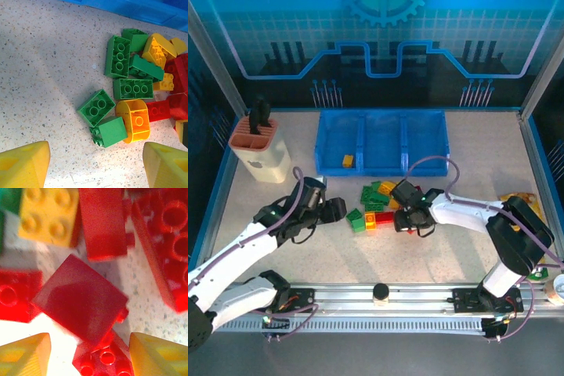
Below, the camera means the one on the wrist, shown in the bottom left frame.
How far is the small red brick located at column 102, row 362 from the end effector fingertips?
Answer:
About 0.7 in straight-line.
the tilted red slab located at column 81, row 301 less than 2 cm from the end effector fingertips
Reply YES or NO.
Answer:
NO
